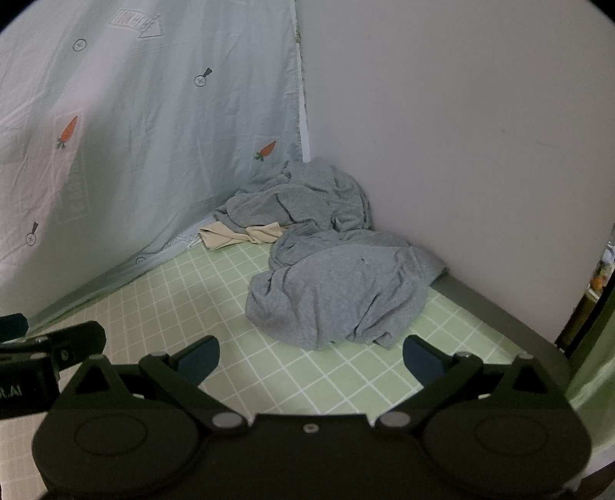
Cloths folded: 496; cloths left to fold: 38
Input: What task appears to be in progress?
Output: Handling or tidying cloths
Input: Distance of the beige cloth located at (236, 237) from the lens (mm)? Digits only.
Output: 632
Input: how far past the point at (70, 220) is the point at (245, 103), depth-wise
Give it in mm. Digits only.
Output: 191
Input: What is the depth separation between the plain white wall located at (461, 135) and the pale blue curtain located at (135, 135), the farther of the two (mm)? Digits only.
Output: 61
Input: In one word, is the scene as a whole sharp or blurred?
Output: Sharp
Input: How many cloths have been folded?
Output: 496 cloths
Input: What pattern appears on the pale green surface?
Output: A grid of white lines
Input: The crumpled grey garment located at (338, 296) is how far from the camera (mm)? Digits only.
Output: 461
